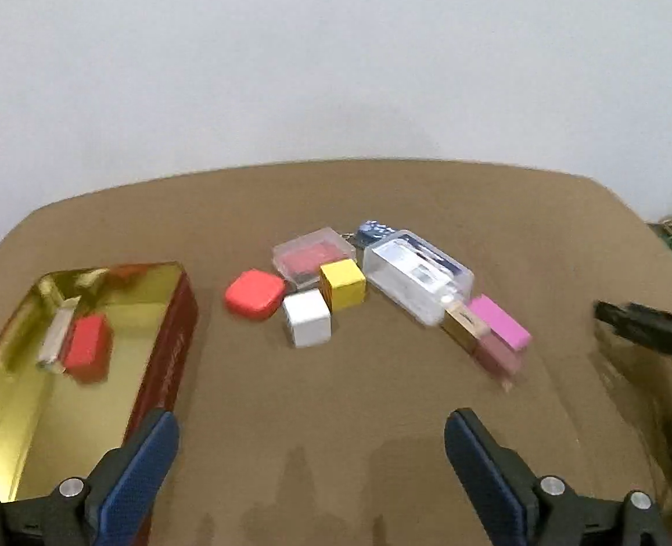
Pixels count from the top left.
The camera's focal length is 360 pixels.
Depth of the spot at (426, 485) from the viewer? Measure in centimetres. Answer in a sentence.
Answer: From the lens, the spot at (426, 485) is about 18.4cm away.
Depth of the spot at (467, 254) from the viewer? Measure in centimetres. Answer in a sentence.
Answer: From the lens, the spot at (467, 254) is about 37.6cm away.
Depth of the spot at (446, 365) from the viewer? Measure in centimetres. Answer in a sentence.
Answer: From the lens, the spot at (446, 365) is about 25.7cm away.
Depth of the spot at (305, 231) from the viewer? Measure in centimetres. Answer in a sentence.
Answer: From the lens, the spot at (305, 231) is about 39.9cm away.
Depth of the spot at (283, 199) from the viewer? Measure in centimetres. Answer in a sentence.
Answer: From the lens, the spot at (283, 199) is about 45.8cm away.
